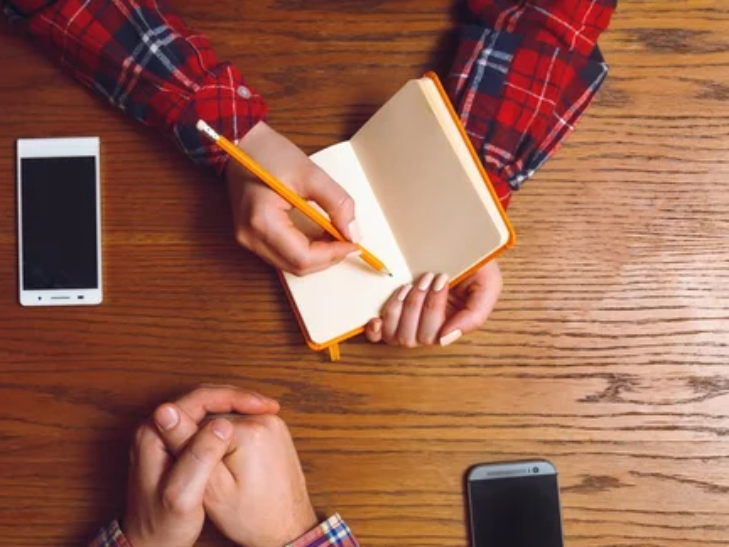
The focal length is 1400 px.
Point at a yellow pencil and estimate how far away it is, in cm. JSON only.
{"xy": [286, 193], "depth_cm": 102.5}
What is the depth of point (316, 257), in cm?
104.1
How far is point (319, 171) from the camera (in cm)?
105.4
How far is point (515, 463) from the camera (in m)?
1.082
